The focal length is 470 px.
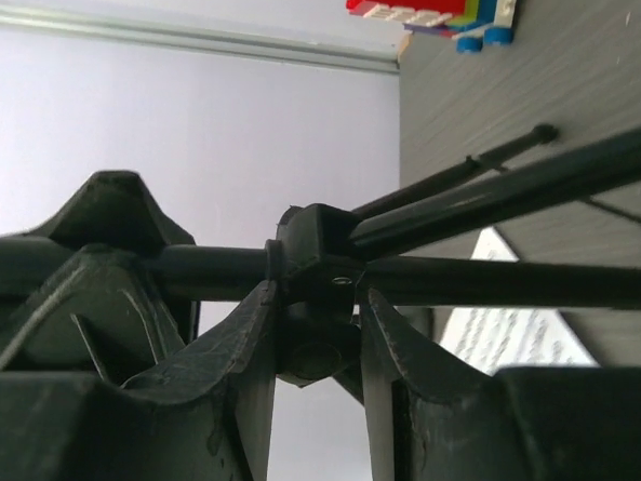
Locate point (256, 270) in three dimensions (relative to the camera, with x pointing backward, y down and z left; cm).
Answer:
(-15.4, 1.0, 2.1)

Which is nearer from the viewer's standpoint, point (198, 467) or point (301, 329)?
point (198, 467)

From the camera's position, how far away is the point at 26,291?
5.85 inches

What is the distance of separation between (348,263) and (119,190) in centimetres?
6.9

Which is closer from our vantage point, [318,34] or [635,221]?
[635,221]

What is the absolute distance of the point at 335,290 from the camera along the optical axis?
0.139 meters

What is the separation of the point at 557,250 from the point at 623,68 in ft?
0.472

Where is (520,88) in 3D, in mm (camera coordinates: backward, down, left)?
(-445, -147, -193)

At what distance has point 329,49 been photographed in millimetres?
821

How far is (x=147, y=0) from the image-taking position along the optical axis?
0.725 metres

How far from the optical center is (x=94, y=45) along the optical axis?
30.11 inches

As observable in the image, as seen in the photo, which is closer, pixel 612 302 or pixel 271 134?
pixel 612 302

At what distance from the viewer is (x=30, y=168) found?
0.732m

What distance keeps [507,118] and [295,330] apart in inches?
16.34

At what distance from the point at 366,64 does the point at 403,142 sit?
0.594ft

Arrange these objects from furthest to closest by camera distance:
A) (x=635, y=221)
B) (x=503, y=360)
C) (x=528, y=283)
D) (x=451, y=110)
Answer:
1. (x=451, y=110)
2. (x=503, y=360)
3. (x=635, y=221)
4. (x=528, y=283)

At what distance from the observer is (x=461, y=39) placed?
1.695ft

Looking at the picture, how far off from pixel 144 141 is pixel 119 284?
701 mm

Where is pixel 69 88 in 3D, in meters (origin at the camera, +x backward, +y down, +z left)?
(-0.752, -0.244, 0.402)

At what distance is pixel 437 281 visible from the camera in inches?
6.35

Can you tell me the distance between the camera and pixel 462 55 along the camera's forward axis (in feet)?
1.864

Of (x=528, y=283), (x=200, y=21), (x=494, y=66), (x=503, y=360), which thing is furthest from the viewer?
(x=200, y=21)

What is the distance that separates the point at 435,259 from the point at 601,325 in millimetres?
237
